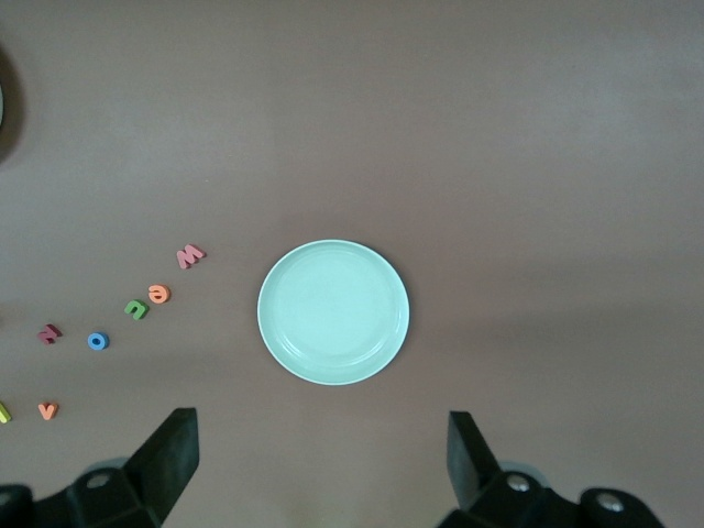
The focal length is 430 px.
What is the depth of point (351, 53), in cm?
51.6
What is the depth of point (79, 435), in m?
0.628
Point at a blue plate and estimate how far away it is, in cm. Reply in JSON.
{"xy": [333, 310], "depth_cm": 57.6}
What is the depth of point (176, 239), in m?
0.568
